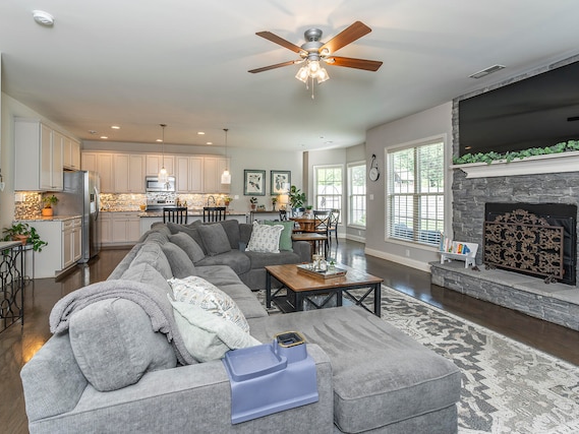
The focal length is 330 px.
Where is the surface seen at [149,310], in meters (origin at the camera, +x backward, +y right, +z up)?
(-1.25, -0.54, -0.36)

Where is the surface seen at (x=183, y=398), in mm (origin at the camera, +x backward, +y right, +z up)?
(-1124, -363, -624)

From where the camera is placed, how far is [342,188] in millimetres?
10167

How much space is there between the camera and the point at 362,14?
2775mm

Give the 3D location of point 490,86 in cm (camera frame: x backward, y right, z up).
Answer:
(-454, 276, 178)

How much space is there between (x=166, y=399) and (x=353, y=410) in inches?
29.0

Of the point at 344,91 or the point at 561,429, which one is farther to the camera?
the point at 344,91

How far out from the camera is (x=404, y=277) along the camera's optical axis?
516 centimetres

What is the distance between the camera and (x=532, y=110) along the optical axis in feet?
13.1

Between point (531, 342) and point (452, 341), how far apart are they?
69cm

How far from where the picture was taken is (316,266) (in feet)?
11.1

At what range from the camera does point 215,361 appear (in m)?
1.32

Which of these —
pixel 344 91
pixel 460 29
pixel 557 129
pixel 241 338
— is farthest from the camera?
pixel 344 91

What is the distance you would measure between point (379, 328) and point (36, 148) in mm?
5797

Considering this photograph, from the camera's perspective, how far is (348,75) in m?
4.13

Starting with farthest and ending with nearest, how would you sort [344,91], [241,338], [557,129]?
[344,91] → [557,129] → [241,338]

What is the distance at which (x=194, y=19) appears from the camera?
2.84 m

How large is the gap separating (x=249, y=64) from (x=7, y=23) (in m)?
2.23

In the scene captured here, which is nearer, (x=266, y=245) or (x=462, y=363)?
(x=462, y=363)

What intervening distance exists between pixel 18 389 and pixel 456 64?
198 inches

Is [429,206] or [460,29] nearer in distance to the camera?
[460,29]

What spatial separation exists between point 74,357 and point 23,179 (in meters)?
5.32

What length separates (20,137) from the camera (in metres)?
5.05
